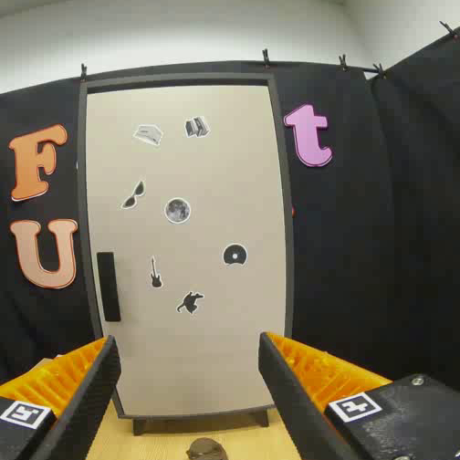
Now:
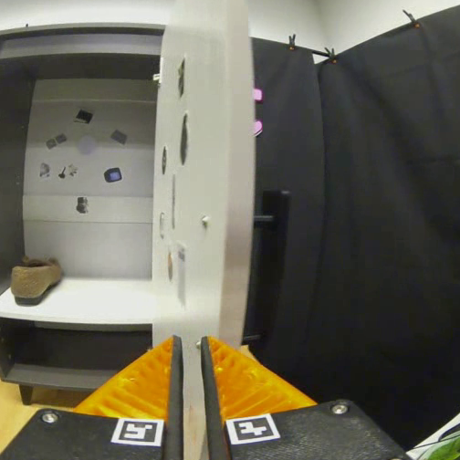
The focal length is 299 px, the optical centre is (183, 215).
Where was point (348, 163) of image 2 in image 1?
[411, 180]
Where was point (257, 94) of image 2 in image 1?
[321, 121]
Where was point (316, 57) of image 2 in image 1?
[367, 75]
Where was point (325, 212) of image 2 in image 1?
[395, 229]
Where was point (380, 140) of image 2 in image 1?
[437, 156]
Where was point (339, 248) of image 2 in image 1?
[410, 262]
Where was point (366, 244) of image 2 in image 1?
[434, 256]
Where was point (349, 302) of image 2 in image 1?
[421, 311]
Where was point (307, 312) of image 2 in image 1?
[384, 324]
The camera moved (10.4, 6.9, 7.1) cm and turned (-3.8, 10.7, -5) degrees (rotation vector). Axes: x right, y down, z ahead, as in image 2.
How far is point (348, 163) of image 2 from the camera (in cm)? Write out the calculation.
In image 1: (411, 180)
Lens distortion: too large to triangulate
Estimated depth ≈ 97.1 cm
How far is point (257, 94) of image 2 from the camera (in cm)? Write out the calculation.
In image 1: (321, 121)
Lens distortion: too large to triangulate
Estimated depth ≈ 97.2 cm
